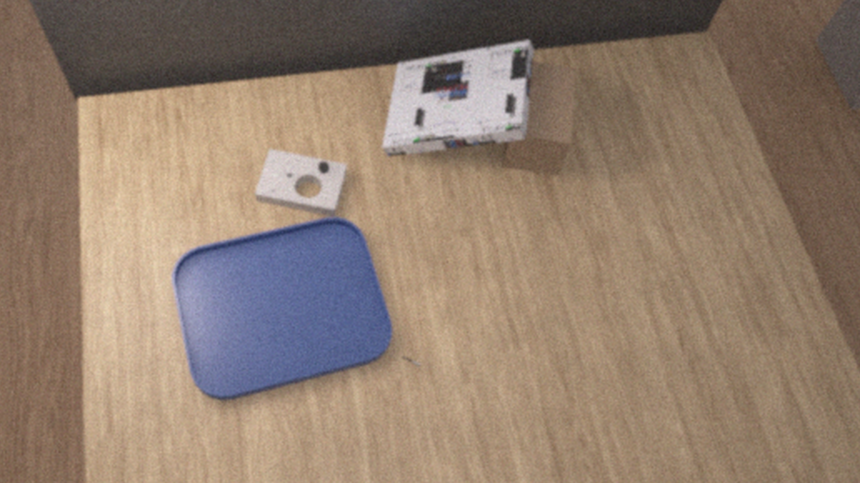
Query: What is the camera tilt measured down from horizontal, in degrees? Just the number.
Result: 61
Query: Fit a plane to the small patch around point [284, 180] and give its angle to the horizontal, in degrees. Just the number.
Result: 2
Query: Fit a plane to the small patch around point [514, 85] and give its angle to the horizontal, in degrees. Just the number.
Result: 26
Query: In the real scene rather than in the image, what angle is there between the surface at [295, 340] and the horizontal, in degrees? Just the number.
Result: 0
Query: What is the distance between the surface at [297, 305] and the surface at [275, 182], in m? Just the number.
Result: 0.187
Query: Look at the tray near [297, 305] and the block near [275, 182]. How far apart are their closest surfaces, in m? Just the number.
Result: 0.010
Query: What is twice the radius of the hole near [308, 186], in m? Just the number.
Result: 0.039
